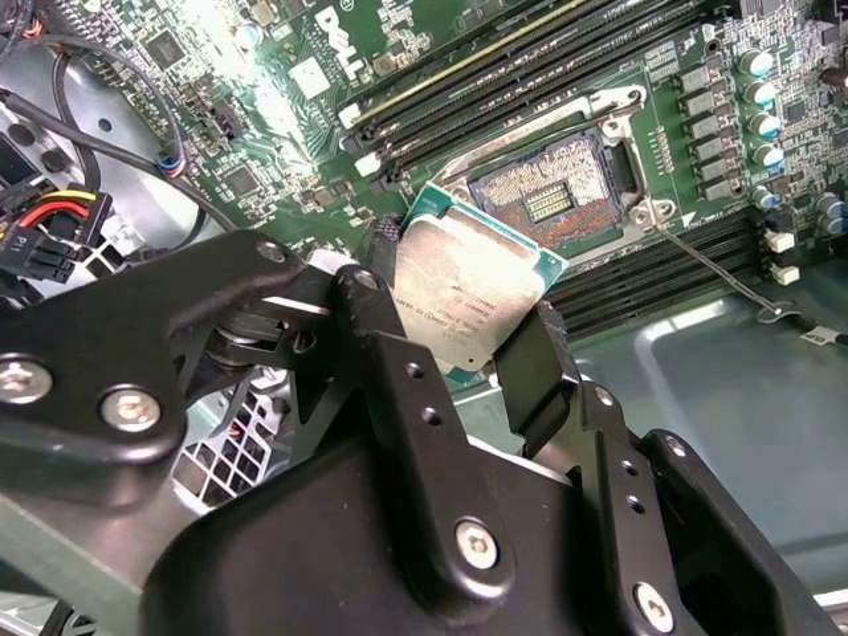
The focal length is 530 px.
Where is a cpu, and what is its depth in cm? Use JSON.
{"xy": [467, 296], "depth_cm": 15.6}
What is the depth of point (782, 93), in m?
0.212
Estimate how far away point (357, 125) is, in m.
0.217
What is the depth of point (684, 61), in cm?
20.6
